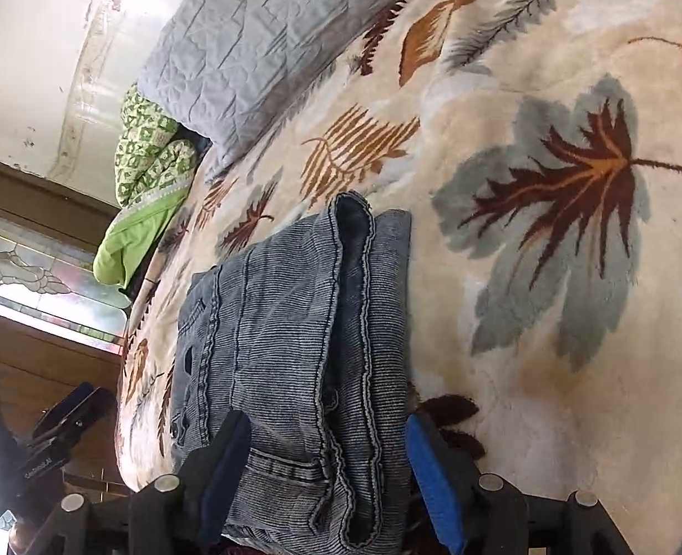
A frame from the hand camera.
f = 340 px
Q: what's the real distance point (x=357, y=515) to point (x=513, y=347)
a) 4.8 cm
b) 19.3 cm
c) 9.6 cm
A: c
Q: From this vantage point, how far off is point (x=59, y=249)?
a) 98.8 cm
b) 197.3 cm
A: a
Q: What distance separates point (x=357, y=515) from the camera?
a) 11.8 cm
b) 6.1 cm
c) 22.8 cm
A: a
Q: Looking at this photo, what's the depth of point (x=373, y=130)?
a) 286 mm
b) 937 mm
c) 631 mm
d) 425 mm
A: a
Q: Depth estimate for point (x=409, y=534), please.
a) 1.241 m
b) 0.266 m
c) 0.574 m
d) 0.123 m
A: d
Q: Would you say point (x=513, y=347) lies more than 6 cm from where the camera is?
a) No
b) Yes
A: b
